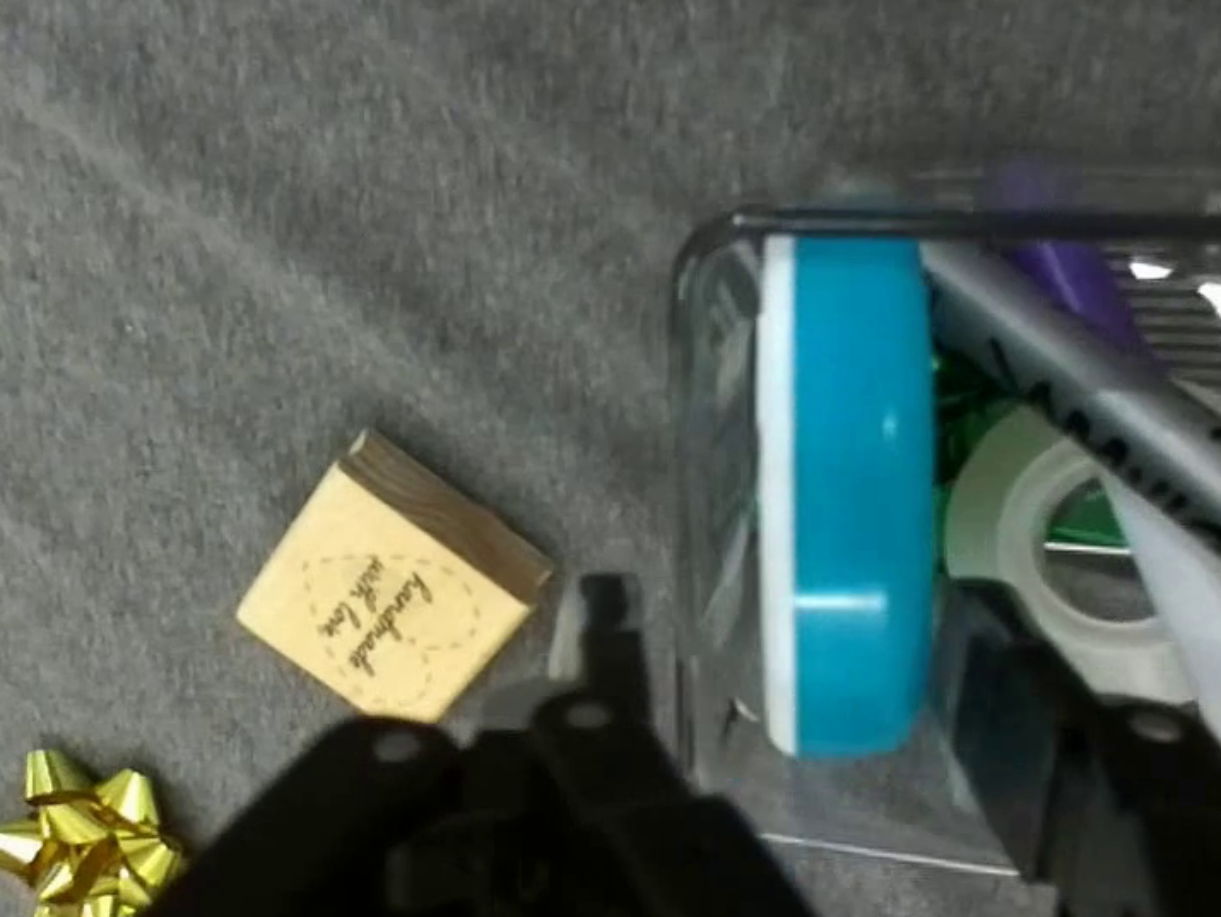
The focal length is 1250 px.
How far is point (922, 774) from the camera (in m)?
0.284
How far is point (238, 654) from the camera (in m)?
0.326
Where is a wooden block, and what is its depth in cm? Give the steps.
Location: (397, 584)
Endpoints: (298, 518), (490, 659)
Span in the image = sqrt((490 - 298)^2 + (659 - 518)^2) = 238 px
Actual span: about 5.1 cm
Distance from the camera = focal length * actual span / span in the image = 1250 * 5.1 / 238 = 26.8 cm
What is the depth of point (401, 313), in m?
0.263
